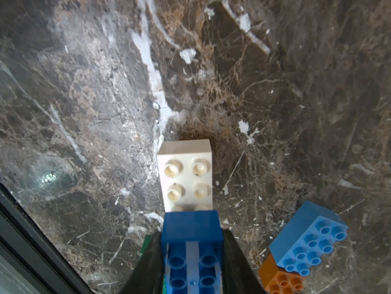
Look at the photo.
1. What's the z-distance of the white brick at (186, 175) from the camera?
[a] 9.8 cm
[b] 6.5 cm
a
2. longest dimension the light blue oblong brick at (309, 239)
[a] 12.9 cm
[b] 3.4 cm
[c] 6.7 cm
c
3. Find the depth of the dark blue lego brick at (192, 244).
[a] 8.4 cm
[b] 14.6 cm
a
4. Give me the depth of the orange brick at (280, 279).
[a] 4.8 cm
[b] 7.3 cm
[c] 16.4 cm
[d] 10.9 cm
c
